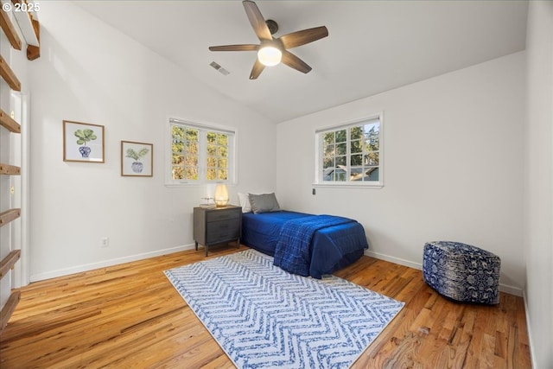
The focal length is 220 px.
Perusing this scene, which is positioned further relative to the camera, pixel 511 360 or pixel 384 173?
pixel 384 173

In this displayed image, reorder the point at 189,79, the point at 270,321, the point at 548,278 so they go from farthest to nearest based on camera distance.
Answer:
the point at 189,79
the point at 270,321
the point at 548,278

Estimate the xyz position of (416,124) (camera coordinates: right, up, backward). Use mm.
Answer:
(1858, 800, -2965)

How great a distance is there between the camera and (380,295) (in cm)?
229

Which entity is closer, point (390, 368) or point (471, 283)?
point (390, 368)

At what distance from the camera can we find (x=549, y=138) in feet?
3.57

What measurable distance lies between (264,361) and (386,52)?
322 cm

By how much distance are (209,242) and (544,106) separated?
141 inches

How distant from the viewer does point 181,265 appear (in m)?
3.04

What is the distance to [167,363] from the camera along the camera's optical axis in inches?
56.4

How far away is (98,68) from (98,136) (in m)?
0.88

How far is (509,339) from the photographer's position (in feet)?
5.45

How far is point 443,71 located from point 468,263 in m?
2.20

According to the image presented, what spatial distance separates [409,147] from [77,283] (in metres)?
4.36

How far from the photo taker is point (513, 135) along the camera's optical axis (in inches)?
91.4

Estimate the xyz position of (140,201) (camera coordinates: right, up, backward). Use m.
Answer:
(-1.97, -0.25, -3.24)

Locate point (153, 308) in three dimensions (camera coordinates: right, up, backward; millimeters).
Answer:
(-1121, -1132, -2039)

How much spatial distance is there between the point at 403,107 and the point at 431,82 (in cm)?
40

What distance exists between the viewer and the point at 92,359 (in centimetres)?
145

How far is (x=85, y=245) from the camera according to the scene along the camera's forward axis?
2826 mm

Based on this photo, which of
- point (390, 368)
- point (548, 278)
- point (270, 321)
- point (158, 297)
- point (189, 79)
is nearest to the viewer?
point (548, 278)

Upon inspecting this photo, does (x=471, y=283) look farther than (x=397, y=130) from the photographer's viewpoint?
No

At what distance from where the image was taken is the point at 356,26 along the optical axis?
2.37m
